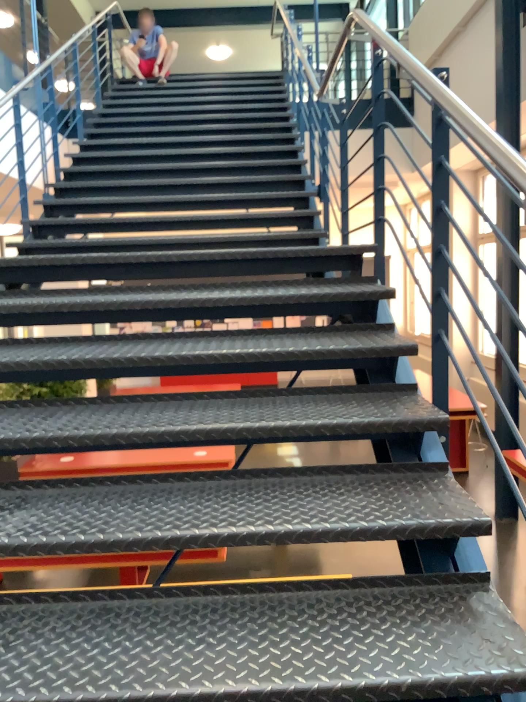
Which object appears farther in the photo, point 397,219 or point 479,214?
point 397,219

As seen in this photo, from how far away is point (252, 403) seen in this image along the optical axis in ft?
5.80

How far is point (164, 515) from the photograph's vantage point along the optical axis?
1.45 meters

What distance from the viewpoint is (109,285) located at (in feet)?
7.96

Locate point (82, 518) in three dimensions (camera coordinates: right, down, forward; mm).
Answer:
(-443, 431, 1452)

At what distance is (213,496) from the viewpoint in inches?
61.2

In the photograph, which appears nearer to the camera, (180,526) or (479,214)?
(180,526)

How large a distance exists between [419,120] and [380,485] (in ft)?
4.25

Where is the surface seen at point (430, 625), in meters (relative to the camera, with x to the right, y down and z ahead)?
(0.36, 0.60, 1.25)

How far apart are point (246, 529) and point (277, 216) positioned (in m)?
3.19

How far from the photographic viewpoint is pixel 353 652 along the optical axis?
1.17 m

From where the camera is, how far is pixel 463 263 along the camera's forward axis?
5.51ft

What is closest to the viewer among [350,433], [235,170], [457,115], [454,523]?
[457,115]

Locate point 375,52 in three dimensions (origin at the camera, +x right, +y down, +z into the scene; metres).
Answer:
(0.50, -1.29, 2.61)

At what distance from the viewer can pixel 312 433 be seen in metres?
1.69

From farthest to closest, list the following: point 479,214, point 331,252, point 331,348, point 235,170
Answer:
point 235,170 → point 331,252 → point 331,348 → point 479,214

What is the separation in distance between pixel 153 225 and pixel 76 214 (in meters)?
0.63

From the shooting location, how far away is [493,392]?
1474 mm

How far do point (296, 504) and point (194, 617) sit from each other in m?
0.36

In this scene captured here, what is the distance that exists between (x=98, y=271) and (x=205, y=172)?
2.66 metres

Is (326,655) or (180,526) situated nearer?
(326,655)

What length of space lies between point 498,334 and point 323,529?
2.03 ft

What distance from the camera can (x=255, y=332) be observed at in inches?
87.3
